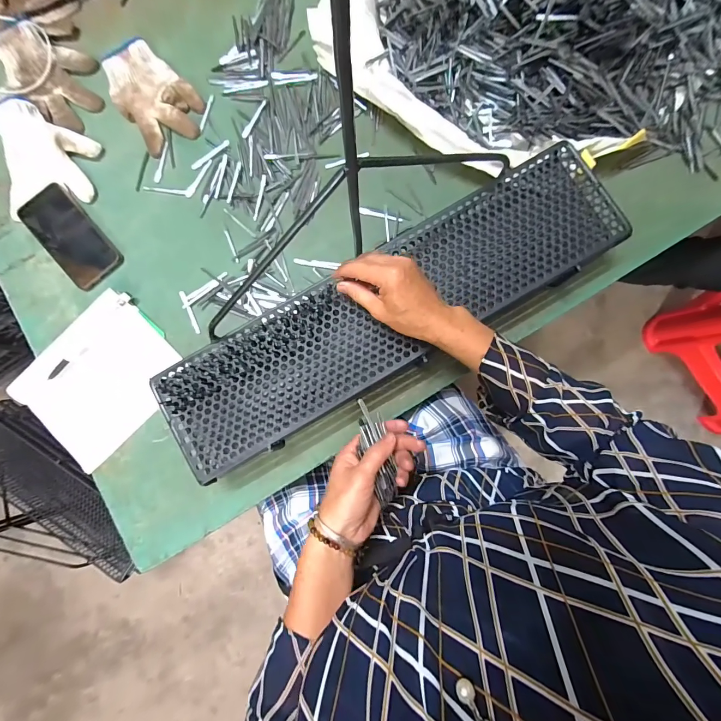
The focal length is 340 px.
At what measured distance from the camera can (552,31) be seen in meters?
0.46

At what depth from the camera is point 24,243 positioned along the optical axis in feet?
1.69

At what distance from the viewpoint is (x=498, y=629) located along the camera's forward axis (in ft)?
0.67

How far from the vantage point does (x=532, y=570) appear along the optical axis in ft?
0.74

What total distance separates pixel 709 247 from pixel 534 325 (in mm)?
557

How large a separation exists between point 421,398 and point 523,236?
240 mm

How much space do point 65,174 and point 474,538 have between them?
0.73 m

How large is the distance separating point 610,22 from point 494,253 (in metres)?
0.34

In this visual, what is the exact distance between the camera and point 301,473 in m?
0.45

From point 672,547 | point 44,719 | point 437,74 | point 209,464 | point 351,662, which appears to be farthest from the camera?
point 44,719

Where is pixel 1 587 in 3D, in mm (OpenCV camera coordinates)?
(-1120, 705, 1055)

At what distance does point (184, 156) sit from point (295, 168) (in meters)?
0.18

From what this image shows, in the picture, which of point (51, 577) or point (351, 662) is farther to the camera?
point (51, 577)

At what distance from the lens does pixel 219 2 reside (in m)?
0.55

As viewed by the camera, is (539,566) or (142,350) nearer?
(539,566)

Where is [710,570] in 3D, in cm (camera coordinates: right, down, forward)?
(18.2, 10.9, 17.7)

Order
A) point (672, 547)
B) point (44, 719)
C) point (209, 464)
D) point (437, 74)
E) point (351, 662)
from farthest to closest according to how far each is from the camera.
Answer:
point (44, 719)
point (437, 74)
point (209, 464)
point (351, 662)
point (672, 547)

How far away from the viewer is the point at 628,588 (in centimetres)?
18.7

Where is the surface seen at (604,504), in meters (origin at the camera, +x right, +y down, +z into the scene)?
(0.185, 0.109, 0.260)

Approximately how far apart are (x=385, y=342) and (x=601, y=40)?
0.49 m

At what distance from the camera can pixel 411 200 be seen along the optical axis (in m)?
0.51

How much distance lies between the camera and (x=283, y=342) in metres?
0.41

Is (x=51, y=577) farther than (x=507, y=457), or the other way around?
(x=51, y=577)
